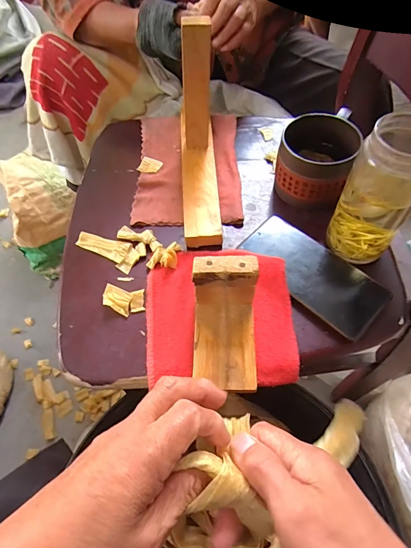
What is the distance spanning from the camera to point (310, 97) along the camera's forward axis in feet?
2.111

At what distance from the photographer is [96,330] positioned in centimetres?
37.7

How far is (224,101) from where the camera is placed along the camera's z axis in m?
0.755

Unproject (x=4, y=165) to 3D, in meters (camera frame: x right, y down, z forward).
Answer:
(-0.479, -0.259, 0.826)

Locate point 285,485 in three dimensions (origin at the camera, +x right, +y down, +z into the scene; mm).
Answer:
(46, 121, 198)

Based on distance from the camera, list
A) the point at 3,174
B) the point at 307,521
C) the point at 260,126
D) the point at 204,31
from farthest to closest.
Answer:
the point at 3,174 → the point at 260,126 → the point at 204,31 → the point at 307,521

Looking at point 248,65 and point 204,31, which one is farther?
point 248,65

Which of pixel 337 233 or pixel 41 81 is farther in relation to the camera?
pixel 41 81

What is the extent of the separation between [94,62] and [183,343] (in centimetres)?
56.1

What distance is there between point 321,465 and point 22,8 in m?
2.072

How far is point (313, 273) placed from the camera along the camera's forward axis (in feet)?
1.278

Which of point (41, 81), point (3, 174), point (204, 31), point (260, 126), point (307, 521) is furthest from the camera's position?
point (3, 174)

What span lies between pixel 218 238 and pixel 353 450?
0.847 ft

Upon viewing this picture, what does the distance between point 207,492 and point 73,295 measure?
0.262 m

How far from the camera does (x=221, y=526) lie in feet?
0.740

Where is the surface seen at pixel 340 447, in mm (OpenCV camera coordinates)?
(123, 159, 316)

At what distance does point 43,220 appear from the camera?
0.849 meters

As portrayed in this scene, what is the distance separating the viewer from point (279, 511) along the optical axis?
0.630 feet

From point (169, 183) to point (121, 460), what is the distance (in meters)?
0.367

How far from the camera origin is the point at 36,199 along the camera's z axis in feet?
2.702

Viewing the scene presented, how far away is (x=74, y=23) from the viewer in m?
0.588

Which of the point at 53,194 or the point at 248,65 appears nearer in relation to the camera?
the point at 248,65

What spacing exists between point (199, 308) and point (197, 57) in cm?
28.4
